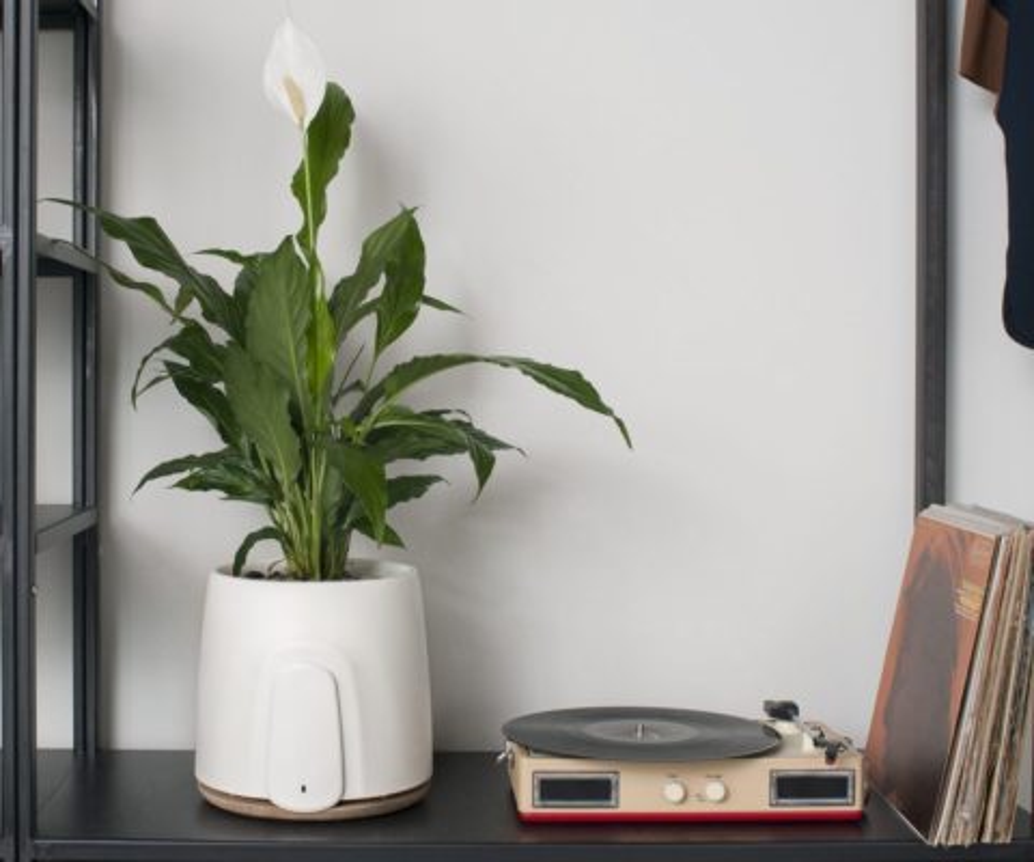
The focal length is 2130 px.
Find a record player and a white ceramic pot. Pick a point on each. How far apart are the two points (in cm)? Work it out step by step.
Record player: pixel (679, 766), depth ~ 223.3 cm
White ceramic pot: pixel (315, 694), depth ~ 218.8 cm
Difference in the image plane ~ 38.7 cm
Depth difference = 223.3 - 218.8 = 4.5 cm
Straight-line distance = sqrt(difference in the image plane**2 + depth difference**2) = sqrt(38.7**2 + 4.5**2) = 39.0 cm
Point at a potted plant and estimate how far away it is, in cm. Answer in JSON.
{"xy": [311, 481], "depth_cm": 227.6}
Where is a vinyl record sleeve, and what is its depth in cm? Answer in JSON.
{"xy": [927, 664], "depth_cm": 227.5}
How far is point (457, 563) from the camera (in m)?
2.537
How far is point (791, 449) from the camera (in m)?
2.546
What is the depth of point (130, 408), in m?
2.515
